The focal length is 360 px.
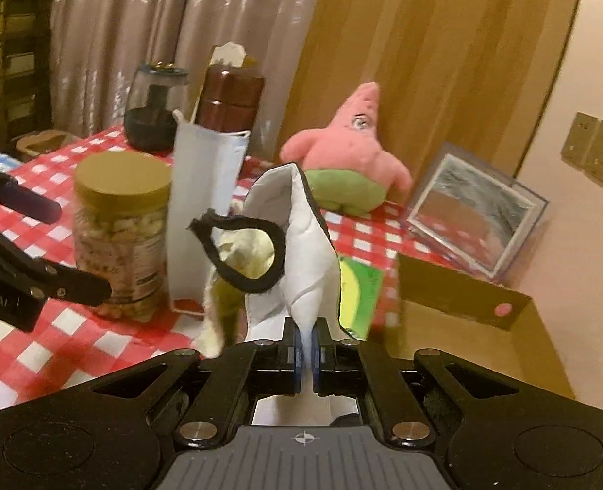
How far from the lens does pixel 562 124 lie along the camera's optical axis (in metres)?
0.515

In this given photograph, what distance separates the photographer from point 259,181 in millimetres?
189

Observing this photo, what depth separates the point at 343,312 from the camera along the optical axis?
286 mm

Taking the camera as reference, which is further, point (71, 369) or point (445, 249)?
point (445, 249)

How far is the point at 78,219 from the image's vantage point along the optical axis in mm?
276

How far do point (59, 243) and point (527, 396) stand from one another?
1.548 feet

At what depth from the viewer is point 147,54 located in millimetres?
1504

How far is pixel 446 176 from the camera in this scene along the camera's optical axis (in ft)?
1.983

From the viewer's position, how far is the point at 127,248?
0.287m

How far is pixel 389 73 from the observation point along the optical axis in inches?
25.27

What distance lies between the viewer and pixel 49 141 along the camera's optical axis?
1695 millimetres

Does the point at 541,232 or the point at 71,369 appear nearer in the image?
the point at 71,369

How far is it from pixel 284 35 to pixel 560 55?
1195 millimetres

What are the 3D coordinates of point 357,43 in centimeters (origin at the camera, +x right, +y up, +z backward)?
(10.8, 39.3, -62.6)

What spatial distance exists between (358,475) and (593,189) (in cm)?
55.7

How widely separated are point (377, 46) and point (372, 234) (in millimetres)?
368

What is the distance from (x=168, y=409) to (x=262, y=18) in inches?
66.42

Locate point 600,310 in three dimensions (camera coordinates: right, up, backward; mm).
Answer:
(364, -81, -326)

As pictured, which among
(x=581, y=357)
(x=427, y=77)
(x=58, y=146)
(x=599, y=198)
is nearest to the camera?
(x=581, y=357)

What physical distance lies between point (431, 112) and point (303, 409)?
2.207ft

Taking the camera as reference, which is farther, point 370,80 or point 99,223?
point 370,80

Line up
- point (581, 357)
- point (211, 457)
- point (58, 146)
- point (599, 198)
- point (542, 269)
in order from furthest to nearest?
point (58, 146), point (542, 269), point (599, 198), point (581, 357), point (211, 457)

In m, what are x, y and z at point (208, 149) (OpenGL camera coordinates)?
(-0.080, 0.081, -0.298)
